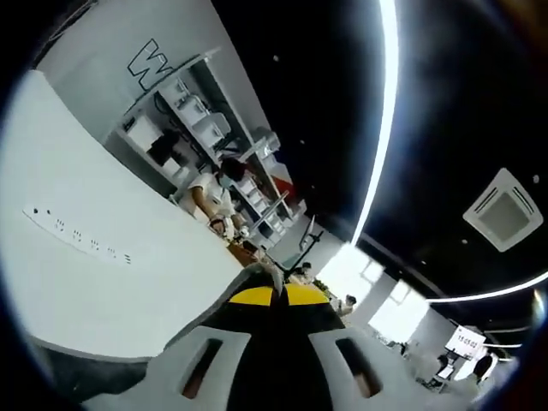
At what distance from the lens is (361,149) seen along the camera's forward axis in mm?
2315

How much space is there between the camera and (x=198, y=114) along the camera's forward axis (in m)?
1.642

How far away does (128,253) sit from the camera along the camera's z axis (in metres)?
0.275

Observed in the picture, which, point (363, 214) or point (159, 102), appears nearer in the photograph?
point (159, 102)

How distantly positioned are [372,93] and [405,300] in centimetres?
562.7

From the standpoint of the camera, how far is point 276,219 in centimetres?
407.8

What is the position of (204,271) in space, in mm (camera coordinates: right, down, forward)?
(-246, 224, 553)

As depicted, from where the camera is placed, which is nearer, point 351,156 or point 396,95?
point 396,95

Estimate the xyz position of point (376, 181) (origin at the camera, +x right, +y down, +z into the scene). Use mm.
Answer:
(1377, -343, 2221)

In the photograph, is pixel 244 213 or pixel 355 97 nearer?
pixel 355 97

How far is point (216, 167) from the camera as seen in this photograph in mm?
2465

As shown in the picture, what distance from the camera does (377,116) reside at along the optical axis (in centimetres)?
169.2

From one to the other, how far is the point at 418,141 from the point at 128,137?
3.121 m

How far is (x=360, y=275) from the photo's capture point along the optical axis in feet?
15.306

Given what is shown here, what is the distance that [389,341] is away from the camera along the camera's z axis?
3.440 metres

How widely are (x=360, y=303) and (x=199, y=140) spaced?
5.446 metres

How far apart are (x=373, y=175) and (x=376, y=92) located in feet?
3.705

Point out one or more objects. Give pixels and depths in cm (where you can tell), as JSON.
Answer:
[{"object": "white table", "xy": [94, 282]}, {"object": "seated person", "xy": [215, 193], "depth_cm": 162.3}]
